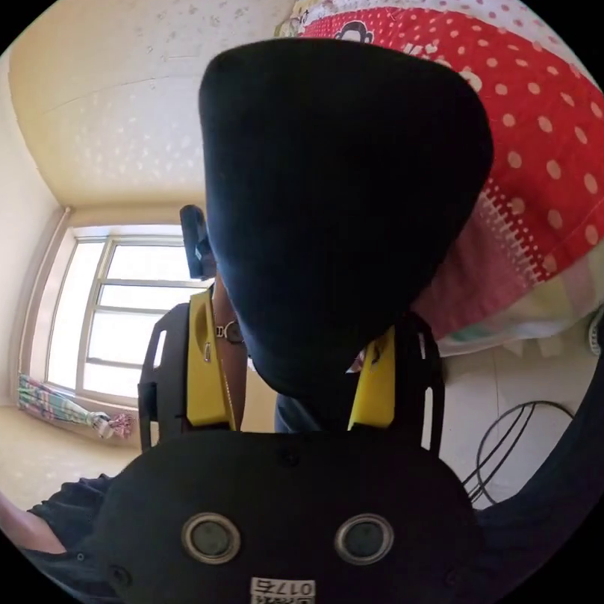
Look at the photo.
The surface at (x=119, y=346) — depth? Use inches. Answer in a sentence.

The distance between the lens and the surface at (x=119, y=346) is 56.8 inches.

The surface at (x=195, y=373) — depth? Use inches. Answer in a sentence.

The distance between the lens and the surface at (x=195, y=373) is 2.7 inches.

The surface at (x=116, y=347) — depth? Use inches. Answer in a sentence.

The distance between the lens and the surface at (x=116, y=347) is 56.4 inches.

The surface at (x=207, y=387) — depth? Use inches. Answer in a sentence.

The distance between the lens and the surface at (x=207, y=387) is 2.6 inches.

